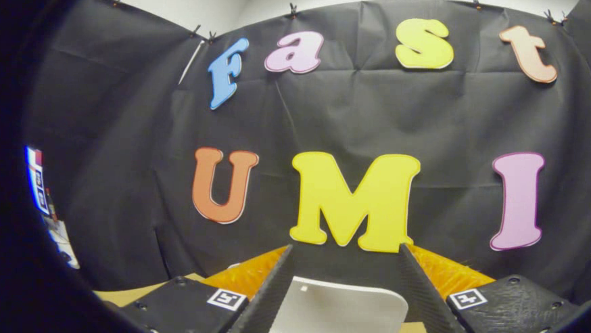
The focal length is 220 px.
Could you tell me how far apart the point at [364, 283] and the point at [243, 174] really are? approximately 52.4 cm
distance camera the point at [470, 136] approximately 40.1 cm
How far is the point at [332, 11] from the point at [305, 156]? approximately 67.1 cm
Between the point at [239, 72] and the point at [305, 156], which is at greater depth? the point at [239, 72]
Which object has the greater depth, the point at [243, 174] or the point at [364, 283]? the point at [243, 174]
Now find how far the point at [470, 136] is from the point at [239, 72]. approximately 85.0 cm
The point at [227, 109] is how far from the camera? approximately 78.0 cm
